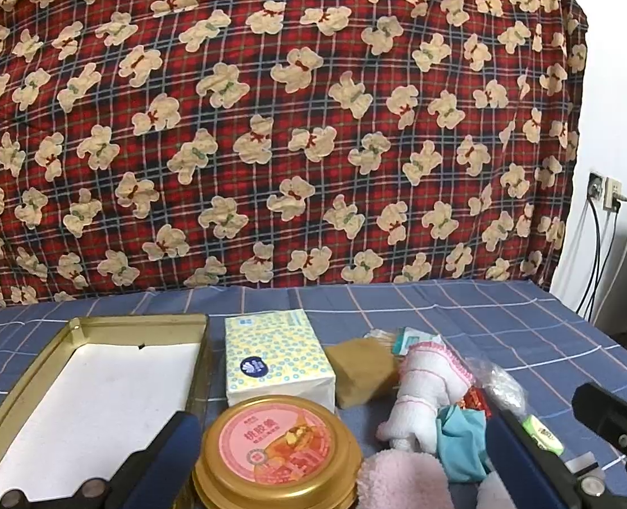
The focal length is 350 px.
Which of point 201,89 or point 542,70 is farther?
point 542,70

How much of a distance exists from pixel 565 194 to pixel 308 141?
55.7 centimetres

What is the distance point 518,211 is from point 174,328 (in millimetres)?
659

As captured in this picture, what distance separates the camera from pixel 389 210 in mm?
590

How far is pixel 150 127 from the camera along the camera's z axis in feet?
1.458

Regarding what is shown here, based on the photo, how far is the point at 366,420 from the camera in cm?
28.2

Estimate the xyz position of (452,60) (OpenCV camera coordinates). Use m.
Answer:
(0.235, -0.363, 0.512)

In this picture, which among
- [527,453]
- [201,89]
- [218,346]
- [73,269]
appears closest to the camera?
[527,453]

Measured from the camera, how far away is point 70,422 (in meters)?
0.240

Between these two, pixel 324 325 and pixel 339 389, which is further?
pixel 324 325

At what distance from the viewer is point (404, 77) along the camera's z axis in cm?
51.1

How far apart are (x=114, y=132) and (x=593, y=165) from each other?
102.1 centimetres

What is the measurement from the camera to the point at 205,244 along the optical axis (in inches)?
20.98

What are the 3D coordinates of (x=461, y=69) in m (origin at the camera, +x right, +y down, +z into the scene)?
(0.256, -0.356, 0.526)

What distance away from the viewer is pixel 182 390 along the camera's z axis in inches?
12.01

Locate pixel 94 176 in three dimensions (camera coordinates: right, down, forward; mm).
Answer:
(-336, -135, 444)

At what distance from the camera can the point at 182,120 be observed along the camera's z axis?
0.453 metres

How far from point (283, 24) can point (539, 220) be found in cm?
62.8

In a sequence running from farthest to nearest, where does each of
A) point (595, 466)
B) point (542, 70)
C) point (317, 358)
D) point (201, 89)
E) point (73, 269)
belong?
point (542, 70) > point (73, 269) > point (201, 89) > point (317, 358) > point (595, 466)

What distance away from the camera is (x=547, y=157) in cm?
59.2

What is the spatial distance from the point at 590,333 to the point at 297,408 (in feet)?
1.763

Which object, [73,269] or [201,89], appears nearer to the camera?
[201,89]

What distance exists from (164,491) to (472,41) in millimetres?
726
